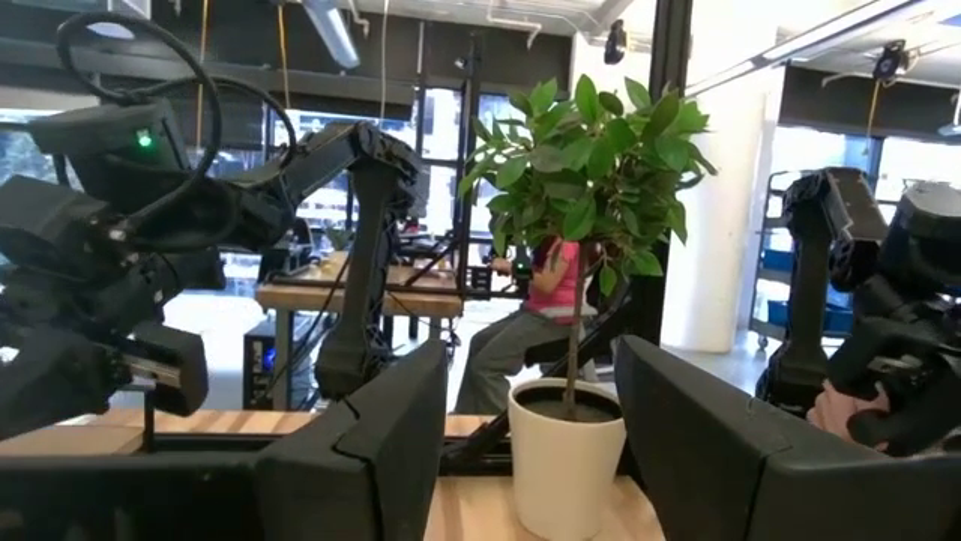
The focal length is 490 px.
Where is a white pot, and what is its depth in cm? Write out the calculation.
Position in the image: (565, 451)
Edges: (512, 459), (617, 459)
Apparent size = 617 - 512 = 105 px
Real size ~ 11.2 cm
Distance = focal length * real size / apparent size = 490 * 11.2 / 105 = 52.3 cm
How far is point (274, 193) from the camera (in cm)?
42.2
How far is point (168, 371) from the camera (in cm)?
27.3
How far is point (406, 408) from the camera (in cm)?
7.2
